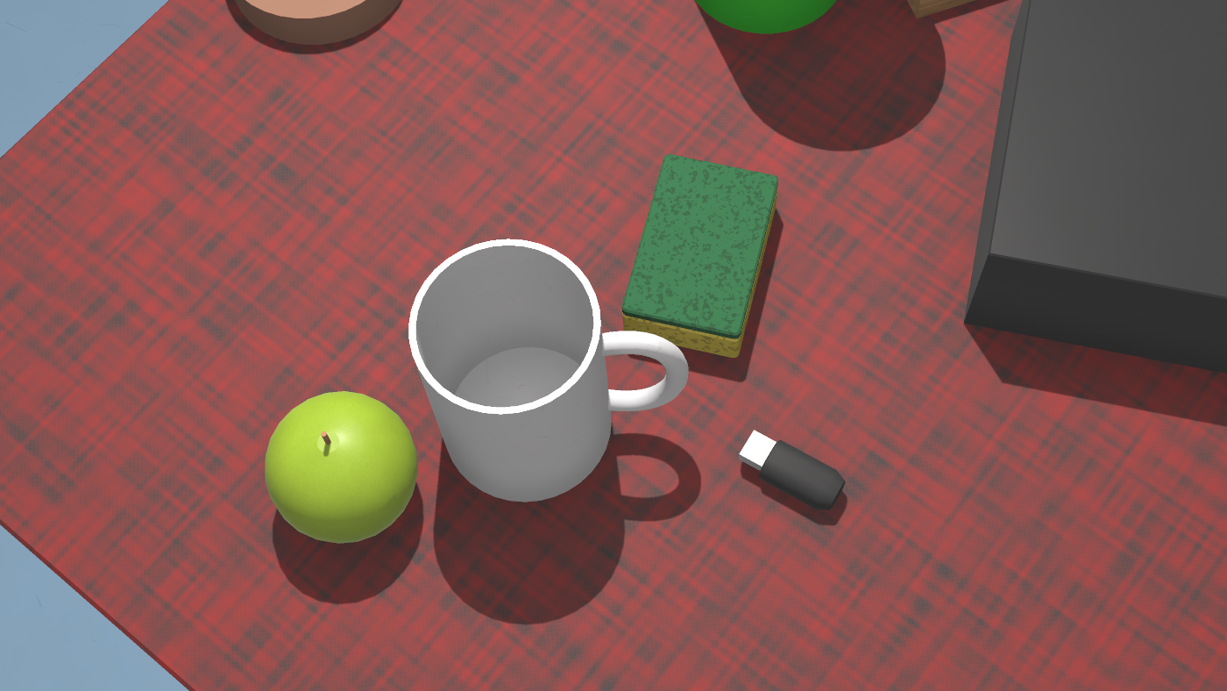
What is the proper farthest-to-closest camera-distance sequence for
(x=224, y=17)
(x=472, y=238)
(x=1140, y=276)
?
(x=224, y=17) > (x=472, y=238) > (x=1140, y=276)

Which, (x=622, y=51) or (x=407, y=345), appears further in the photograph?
(x=622, y=51)

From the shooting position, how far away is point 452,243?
2.779 feet

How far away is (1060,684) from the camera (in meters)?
0.745

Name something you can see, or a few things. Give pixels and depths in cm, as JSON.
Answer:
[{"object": "plug", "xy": [793, 471], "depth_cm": 77.2}, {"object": "mug", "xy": [521, 353], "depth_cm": 81.6}]

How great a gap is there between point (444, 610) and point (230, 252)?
0.721ft

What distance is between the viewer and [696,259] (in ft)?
2.642

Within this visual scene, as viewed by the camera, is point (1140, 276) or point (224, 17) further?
point (224, 17)

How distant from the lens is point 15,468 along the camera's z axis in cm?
80.6

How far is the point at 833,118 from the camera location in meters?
0.868

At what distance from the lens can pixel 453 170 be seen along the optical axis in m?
0.864

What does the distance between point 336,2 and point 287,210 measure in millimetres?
115

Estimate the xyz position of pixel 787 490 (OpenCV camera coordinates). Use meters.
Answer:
(0.080, 0.067, 0.776)

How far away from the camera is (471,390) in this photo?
0.809 metres

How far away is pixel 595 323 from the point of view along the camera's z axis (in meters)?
0.703

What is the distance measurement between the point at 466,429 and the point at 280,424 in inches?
3.81

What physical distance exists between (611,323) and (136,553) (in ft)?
0.821

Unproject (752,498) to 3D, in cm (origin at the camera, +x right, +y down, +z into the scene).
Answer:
(6.5, 7.1, 78.6)
